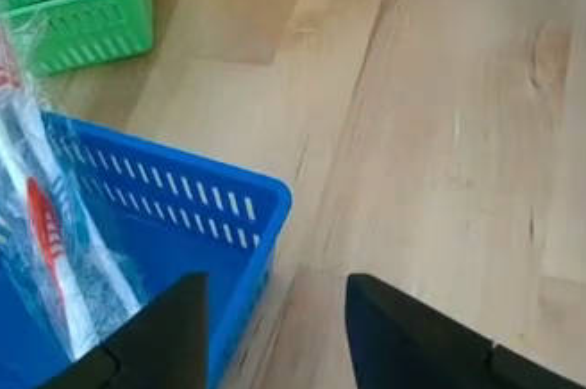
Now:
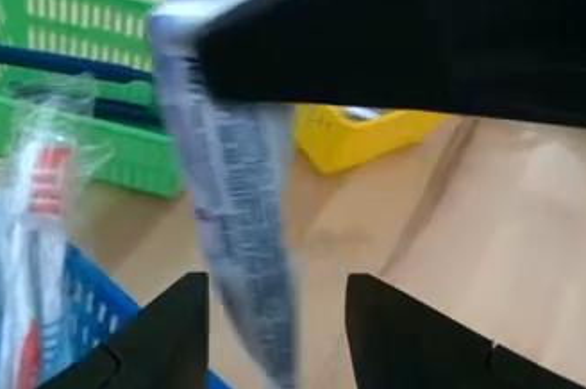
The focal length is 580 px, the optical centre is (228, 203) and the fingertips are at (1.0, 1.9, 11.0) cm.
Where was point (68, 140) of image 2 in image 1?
out of view
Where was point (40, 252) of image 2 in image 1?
[18, 123]
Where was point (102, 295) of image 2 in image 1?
[107, 146]
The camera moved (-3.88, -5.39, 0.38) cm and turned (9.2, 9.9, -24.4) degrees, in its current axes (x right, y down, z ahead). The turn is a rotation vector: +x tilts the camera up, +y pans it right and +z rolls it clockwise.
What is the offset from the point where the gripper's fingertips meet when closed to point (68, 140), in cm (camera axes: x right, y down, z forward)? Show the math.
Same point in image 1: out of view, so can't triangulate
Depth by eye ≈ 21.4 cm
Right of the camera = (x − centre x) × depth / focal length = (68 − 228) × 21.4 / 580 = -5.9 cm
Down from the camera = (y − centre y) × depth / focal length = (140 − 203) × 21.4 / 580 = -2.3 cm
From the fingertips = (right, down, depth) − fingertips = (-5.9, -2.3, 21.4) − (1.0, 1.9, 11.0) = (-6.9, -4.2, 10.4) cm
Between the fingers? no
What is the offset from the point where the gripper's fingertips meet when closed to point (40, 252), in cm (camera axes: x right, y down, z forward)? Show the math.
Same point in image 1: (18, 123)
Lens distortion: small
Without the rotation = (18, 123) rotated by (-9.2, -9.9, 24.4) degrees = (-58, 106)
Shift in y = 106 − 252 = -146 px
Pixels from centre = 106 − 203 = -97 px
Depth = (focal length × move down − pixels from centre × move ahead) / shift = (580 × (-5.39) − (-97) × 0.38) / (-146) = (-3126.2 − (-36.86)) / (-146) = -3089.34 / (-146) = 21.2 cm
Right of the camera = (x − centre x) × depth / focal length = (40 − 228) × 21.2 / 580 = -6.9 cm
Down from the camera = (y − centre y) × depth / focal length = (252 − 203) × 21.2 / 580 = 1.8 cm
From the fingertips = (right, down, depth) − fingertips = (-6.9, 1.8, 21.2) − (1.0, 1.9, 11.0) = (-7.9, -0.1, 10.2) cm
Between the fingers? no
